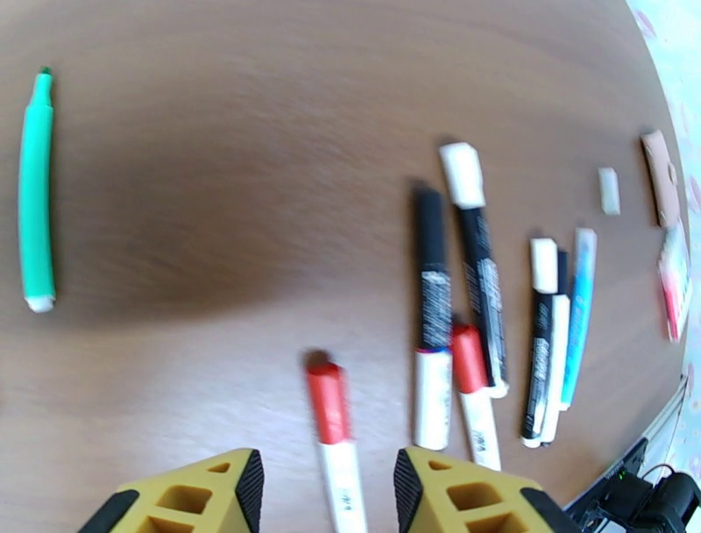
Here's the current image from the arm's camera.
Along the tool axis, the green plastic marker at (x=35, y=239) sits beyond the tool tip by 5.9 centimetres.
Along the tool axis, the blue pen at (x=585, y=241) sits beyond the tool tip by 14.9 centimetres.
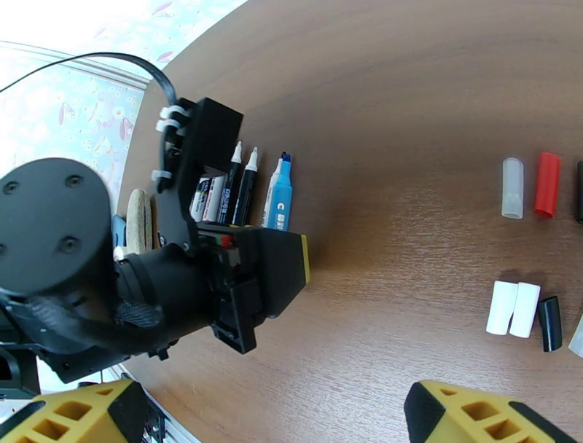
Along the tool axis, the blue pen at (x=282, y=192) sits beyond the tool tip by 20.8 centimetres.
Along the tool axis, the frosted cap at (x=513, y=168) sits beyond the tool tip by 9.2 centimetres.
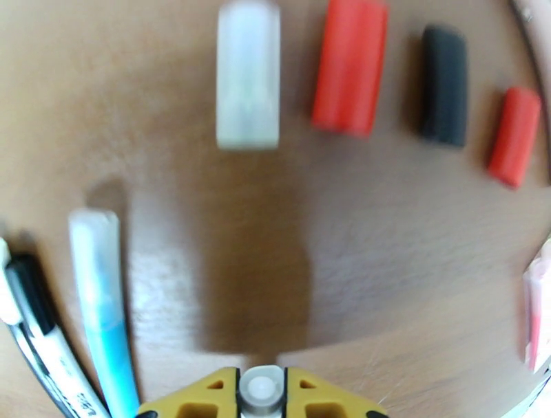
Along the tool axis, the blue pen at (x=94, y=228) sits beyond the tool tip by 0.6 centimetres.
Along the tool axis, the red cap at (x=355, y=38) sits beyond the tool tip by 1.4 centimetres.
